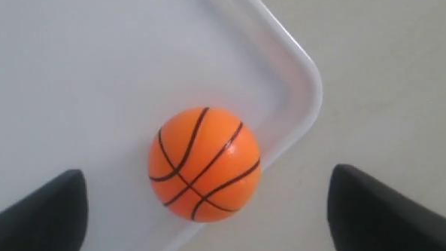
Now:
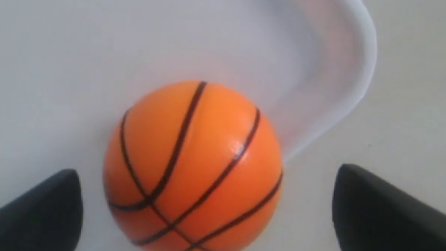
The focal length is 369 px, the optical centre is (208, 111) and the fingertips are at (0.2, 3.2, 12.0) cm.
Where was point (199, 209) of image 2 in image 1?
[206, 173]
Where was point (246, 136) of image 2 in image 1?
[233, 133]
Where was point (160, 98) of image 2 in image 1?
[181, 116]
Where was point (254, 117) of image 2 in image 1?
[239, 125]
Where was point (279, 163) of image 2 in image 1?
[257, 151]
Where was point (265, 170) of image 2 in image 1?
[247, 153]
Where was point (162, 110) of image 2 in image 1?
[182, 122]
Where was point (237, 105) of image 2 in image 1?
[227, 118]
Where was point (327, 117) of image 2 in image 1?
[295, 133]
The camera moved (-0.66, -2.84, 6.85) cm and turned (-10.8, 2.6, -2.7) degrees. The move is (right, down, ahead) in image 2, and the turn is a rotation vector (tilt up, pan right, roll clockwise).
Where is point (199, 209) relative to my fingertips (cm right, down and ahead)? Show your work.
In image 1: (206, 173)
Lens distortion: small
With the camera's turn undone = (206, 173) rotated by (10.8, -2.6, 2.7) degrees = (188, 102)
Disparity in y = 102 - 209 = -107 px
Pixels from centre = 102 - 111 = -9 px
Depth = (focal length * move down - pixels from centre * move ahead) / disparity = (369 * (-2.84) - (-9) * 6.85) / (-107) = (-1047.96 - (-61.65)) / (-107) = -986.31 / (-107) = 9.2 cm
Right of the camera = (x - centre x) * depth / focal length = (199 - 208) * 9.2 / 369 = -0.2 cm
Down from the camera = (y - centre y) * depth / focal length = (209 - 111) * 9.2 / 369 = 2.4 cm
From the fingertips = (right, down, depth) - fingertips = (-0.2, 2.4, 9.2) - (0.2, 3.2, 12.0) = (-0.4, -0.8, -2.8) cm
Between the fingers? maybe
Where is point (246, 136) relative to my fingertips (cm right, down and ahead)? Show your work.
In image 1: (233, 133)
Lens distortion: small
With the camera's turn undone = (233, 133) rotated by (10.8, -2.6, 2.7) degrees = (217, 64)
Disparity in y = 64 - 136 = -72 px
Pixels from centre = 64 - 111 = -47 px
Depth = (focal length * move down - pixels from centre * move ahead) / disparity = (369 * (-2.84) - (-47) * 6.85) / (-72) = (-1047.96 - (-321.95)) / (-72) = -726.01 / (-72) = 10.1 cm
Right of the camera = (x - centre x) * depth / focal length = (246 - 208) * 10.1 / 369 = 1.0 cm
Down from the camera = (y - centre y) * depth / focal length = (136 - 111) * 10.1 / 369 = 0.7 cm
From the fingertips = (right, down, depth) - fingertips = (1.0, 0.7, 10.1) - (0.2, 3.2, 12.0) = (0.8, -2.5, -1.9) cm
Between the fingers? no
